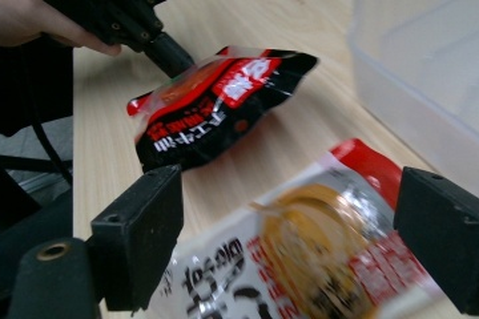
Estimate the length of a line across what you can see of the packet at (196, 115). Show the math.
True size ≈ 12.1 cm
Edges: (135, 150), (306, 54)
Apparent size = √((306 − 135)² + (150 − 54)²) = 196 px
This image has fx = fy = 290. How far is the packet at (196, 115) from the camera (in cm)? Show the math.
Distance = focal length × true size / apparent size = 290 × 12.1 / 196 = 17.9 cm
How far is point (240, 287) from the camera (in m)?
0.135
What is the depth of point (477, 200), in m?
0.072
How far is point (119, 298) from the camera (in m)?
0.064
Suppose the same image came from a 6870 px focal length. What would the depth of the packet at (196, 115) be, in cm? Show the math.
Distance = focal length × true size / apparent size = 6870 × 12.1 / 196 = 424.1 cm
